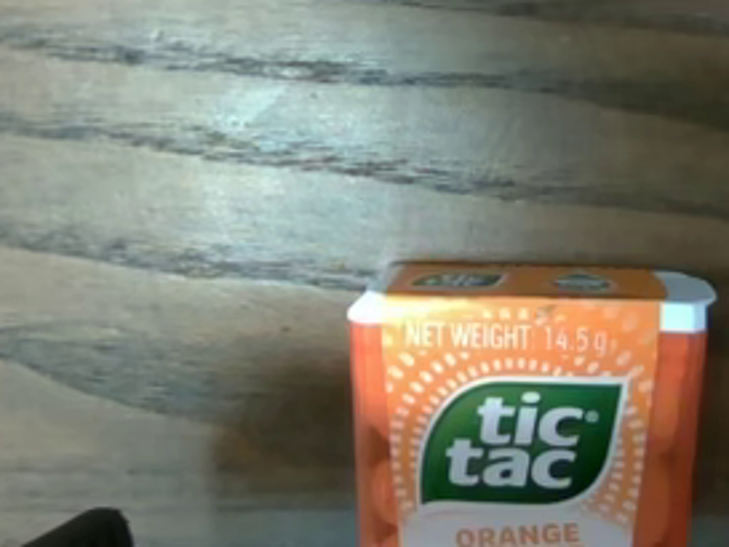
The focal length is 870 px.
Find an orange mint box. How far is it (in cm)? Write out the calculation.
Pixel: (530, 364)
Opposite edges: (359, 498), (690, 498)
Span in the image = 690 − 359 = 331 px
Physical span ≈ 3.7 cm
Distance from the camera = focal length × physical span / span in the image = 870 × 3.7 / 331 = 9.7 cm
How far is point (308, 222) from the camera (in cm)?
10.6
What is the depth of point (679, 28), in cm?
10.0
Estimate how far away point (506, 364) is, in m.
0.092
